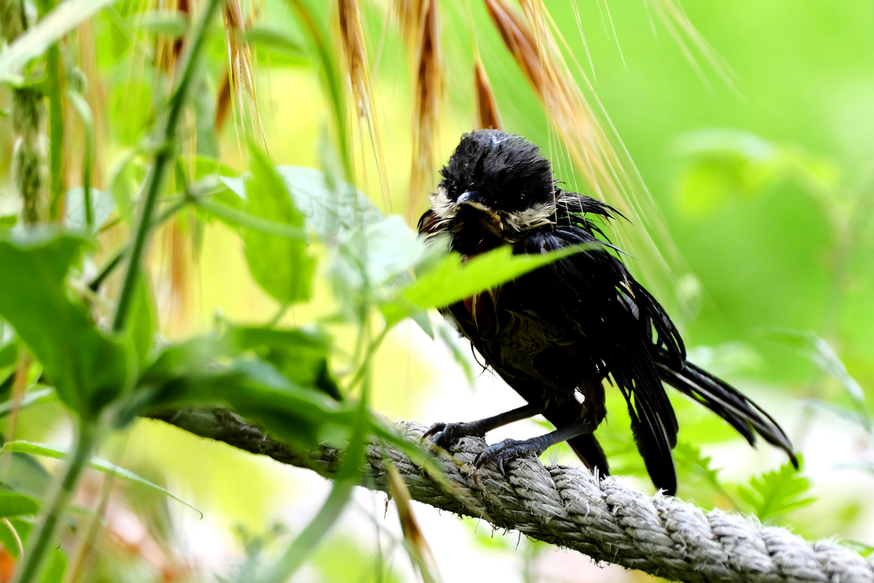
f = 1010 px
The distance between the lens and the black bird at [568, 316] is 9.0 inches.
